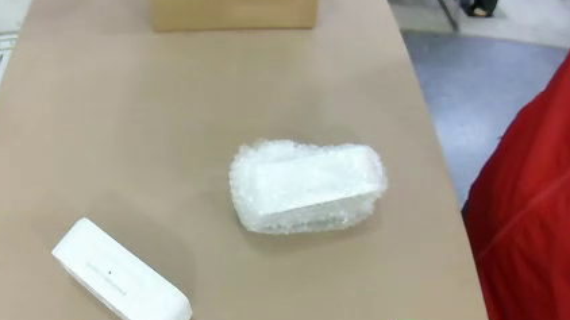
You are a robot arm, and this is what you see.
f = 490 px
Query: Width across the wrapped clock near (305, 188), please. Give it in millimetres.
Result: That'd be about 89 millimeters.
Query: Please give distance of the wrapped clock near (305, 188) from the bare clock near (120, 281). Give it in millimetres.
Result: My estimate is 191 millimeters.
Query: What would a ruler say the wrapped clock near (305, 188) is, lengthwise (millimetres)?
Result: About 155 millimeters.
